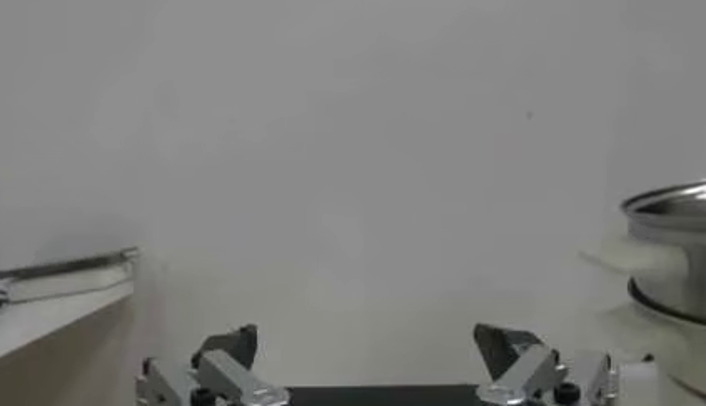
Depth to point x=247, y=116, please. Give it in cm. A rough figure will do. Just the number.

68

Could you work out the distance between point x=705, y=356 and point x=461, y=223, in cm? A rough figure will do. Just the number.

33

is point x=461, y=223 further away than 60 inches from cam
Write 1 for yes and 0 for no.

0

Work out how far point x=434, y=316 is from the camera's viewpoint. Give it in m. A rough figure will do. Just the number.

0.68

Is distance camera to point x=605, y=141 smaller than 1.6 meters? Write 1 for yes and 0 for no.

1

